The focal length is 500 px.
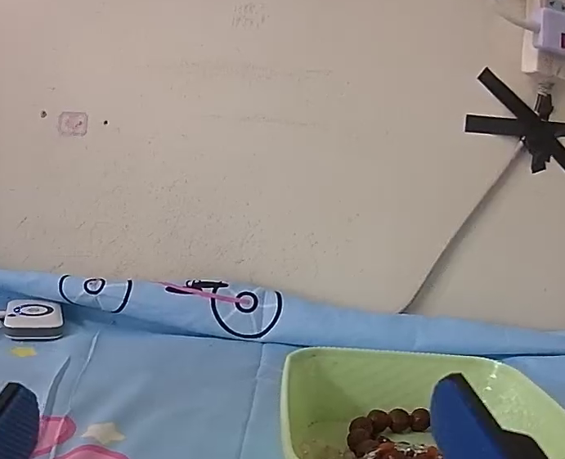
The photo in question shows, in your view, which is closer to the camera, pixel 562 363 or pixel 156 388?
pixel 156 388

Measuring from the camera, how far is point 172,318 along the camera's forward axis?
47.5 cm

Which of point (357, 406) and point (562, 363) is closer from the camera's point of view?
point (357, 406)

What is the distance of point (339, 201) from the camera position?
50.5 centimetres

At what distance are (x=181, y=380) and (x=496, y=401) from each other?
0.798 feet

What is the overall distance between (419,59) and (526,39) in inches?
4.78

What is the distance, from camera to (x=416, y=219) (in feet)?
1.657

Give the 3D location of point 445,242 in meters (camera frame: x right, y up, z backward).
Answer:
(0.170, -0.013, -0.507)

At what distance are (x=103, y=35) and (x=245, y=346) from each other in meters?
0.356

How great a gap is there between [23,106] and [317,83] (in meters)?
0.324

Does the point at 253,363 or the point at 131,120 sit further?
the point at 131,120

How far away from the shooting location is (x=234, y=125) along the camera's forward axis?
499mm

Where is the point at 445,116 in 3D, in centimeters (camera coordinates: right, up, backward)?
(16.8, 11.6, -49.1)

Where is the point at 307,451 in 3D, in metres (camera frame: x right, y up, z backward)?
(0.018, -0.137, -0.292)

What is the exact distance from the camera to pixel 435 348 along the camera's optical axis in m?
0.471

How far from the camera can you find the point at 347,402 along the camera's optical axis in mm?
342

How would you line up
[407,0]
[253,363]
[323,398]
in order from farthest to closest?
1. [407,0]
2. [253,363]
3. [323,398]

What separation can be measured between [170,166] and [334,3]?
23.9cm

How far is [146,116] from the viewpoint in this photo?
50.0cm

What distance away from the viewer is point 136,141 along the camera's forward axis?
1.652 feet

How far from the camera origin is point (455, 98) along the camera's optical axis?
48.8cm

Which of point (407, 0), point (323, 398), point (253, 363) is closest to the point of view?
point (323, 398)

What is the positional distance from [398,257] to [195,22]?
319 mm
